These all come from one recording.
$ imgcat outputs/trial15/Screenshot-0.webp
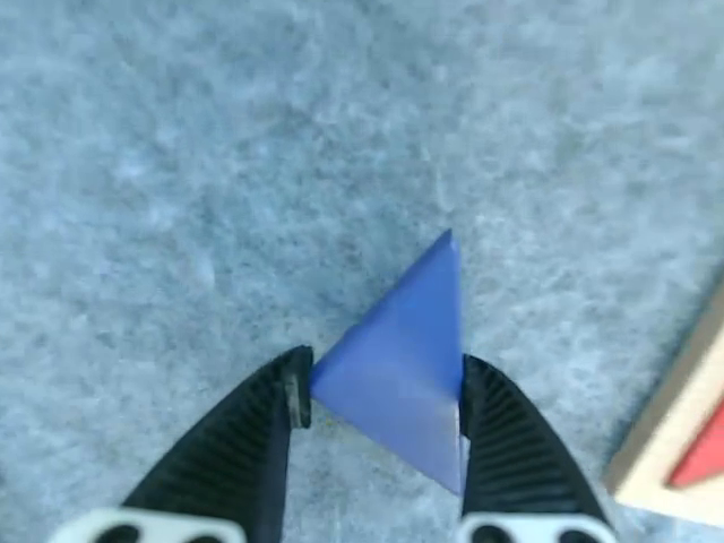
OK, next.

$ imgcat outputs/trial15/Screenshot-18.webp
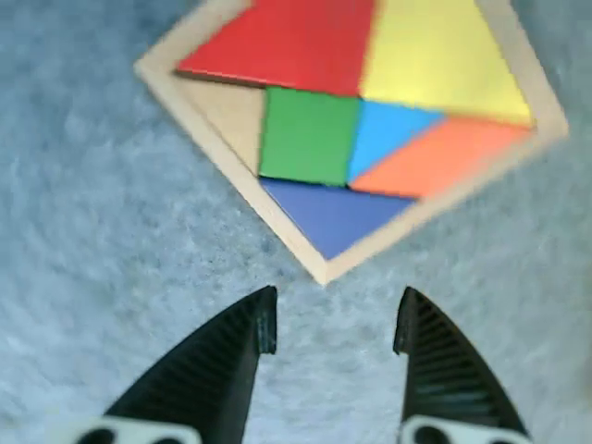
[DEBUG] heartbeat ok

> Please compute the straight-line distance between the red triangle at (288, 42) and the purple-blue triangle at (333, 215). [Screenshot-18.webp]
7.2 centimetres.
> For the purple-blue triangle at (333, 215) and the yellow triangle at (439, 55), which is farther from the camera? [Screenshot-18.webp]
The purple-blue triangle.
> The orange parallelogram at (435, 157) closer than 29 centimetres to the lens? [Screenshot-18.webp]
Yes.
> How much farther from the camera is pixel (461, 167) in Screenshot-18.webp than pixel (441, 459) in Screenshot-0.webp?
4.9 centimetres.
